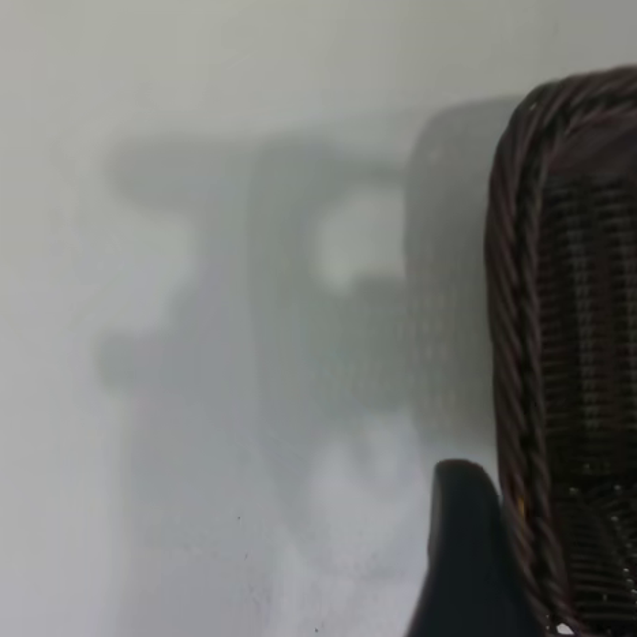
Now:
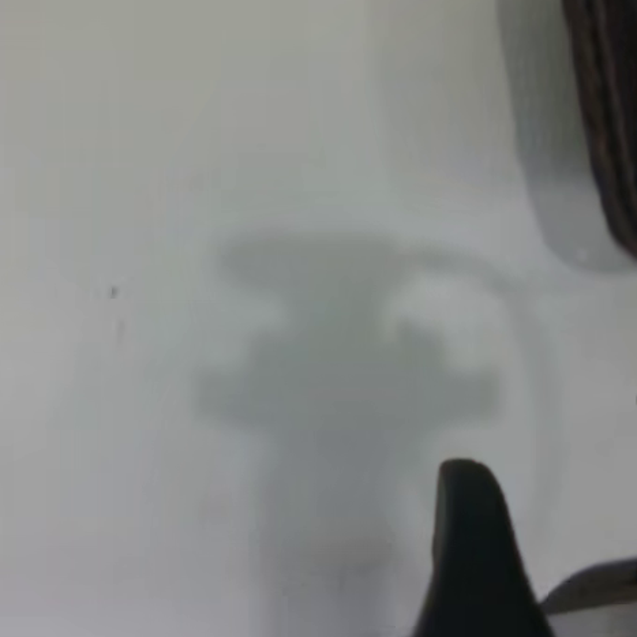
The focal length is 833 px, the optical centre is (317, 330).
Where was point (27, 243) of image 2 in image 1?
out of view
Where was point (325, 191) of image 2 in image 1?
[167, 432]
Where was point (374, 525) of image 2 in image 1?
out of view
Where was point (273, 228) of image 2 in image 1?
[95, 474]
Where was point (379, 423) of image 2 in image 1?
out of view
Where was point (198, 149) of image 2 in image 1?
[1, 365]
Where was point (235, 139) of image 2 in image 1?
[53, 357]
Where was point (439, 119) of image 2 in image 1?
[320, 356]
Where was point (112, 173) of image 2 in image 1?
out of view
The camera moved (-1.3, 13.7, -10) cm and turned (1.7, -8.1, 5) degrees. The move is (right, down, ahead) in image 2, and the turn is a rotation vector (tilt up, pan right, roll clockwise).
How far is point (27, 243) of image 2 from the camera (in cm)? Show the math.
Same point in image 1: out of view, so can't triangulate
Depth ≈ 47.7 cm
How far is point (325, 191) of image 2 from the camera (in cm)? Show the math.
Same point in image 1: (167, 432)
Lens distortion: small
Without the rotation = (167, 432) rotated by (-1.7, 8.1, -5) degrees = (296, 463)
Shift in y = 463 - 191 = 272 px
Pixels from centre = 463 - 330 = 133 px
Depth = (focal length × move down - pixels from centre × move ahead) / shift = (833 × 13.7 - 133 × (-10)) / 272 = (11412.1 - (-1330)) / 272 = 12742.1 / 272 = 46.8 cm
